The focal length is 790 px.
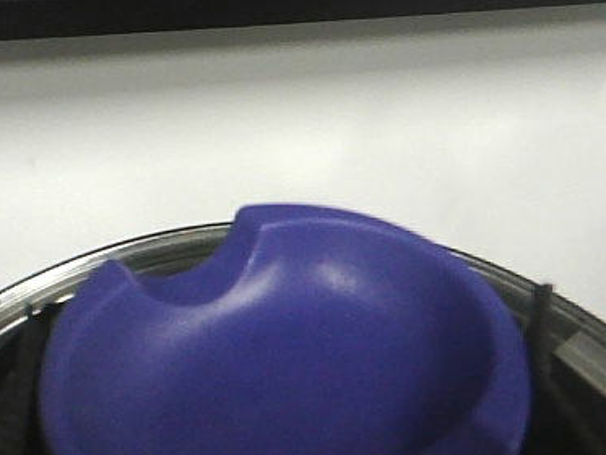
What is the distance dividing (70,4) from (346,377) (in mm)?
253

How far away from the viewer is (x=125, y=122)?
0.403 meters

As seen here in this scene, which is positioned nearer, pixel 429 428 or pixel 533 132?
pixel 429 428

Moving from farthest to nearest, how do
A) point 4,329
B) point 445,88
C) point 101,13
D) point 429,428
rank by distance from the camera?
point 445,88 → point 101,13 → point 4,329 → point 429,428

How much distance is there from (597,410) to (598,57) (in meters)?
0.464

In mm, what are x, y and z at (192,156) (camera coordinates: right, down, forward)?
(-59, -38, 424)

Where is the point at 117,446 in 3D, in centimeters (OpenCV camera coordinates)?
(-1.9, 2.2, 8.6)

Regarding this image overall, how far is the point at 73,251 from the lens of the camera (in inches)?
16.49

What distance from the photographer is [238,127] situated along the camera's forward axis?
1.404 ft

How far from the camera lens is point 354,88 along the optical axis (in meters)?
0.446

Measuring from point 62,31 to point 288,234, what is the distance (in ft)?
0.795

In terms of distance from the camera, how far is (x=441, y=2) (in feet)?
1.225

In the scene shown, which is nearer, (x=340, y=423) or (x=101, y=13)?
(x=340, y=423)

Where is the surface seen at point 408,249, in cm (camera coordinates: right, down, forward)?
(1.3, 0.3, 10.3)

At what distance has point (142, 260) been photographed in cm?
16.1

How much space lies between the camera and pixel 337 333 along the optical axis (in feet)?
0.324

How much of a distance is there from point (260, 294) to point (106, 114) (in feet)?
1.047

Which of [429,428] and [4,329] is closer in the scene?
[429,428]

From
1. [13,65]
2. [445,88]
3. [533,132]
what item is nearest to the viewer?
[13,65]

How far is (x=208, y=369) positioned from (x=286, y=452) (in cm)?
1.3

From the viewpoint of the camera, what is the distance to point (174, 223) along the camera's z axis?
436mm

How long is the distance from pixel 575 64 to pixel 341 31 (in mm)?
163

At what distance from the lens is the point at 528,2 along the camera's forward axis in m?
0.393
